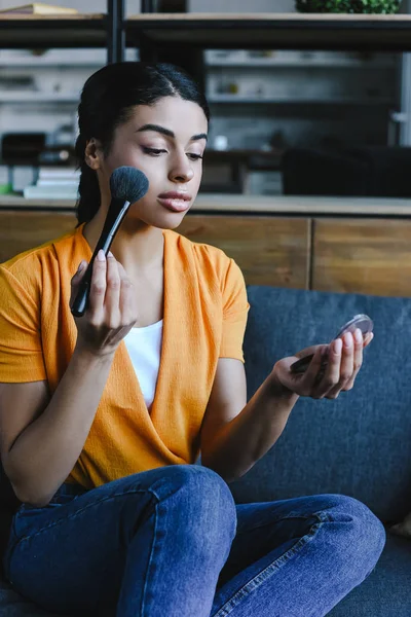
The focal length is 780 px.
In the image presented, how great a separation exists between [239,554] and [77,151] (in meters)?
0.65

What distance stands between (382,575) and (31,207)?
1037mm

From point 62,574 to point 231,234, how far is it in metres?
0.83

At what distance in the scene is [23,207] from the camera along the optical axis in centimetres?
170

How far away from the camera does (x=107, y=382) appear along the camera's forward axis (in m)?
1.12

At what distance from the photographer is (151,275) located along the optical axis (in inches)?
47.9

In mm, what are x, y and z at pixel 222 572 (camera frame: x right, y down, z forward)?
(25, 396, 1171)

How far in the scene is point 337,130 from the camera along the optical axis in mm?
6570

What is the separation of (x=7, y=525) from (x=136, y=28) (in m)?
1.04

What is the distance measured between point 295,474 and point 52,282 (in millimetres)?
573

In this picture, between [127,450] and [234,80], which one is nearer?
[127,450]

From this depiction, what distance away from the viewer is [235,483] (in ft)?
4.65

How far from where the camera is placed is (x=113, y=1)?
161 cm

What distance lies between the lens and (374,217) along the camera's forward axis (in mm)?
1606

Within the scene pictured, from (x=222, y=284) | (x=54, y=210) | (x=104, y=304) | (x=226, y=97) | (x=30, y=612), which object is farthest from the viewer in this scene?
(x=226, y=97)

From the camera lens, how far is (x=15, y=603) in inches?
42.7

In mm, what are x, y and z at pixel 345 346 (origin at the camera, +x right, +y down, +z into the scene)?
(171, 46, 951)

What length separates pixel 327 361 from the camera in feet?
3.21

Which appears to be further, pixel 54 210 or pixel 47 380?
pixel 54 210

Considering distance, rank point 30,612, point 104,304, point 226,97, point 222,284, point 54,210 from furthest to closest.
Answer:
point 226,97
point 54,210
point 222,284
point 30,612
point 104,304

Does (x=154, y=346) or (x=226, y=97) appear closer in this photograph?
(x=154, y=346)

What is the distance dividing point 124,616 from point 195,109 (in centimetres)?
68

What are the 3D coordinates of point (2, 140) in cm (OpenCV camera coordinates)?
(-174, -144, 668)
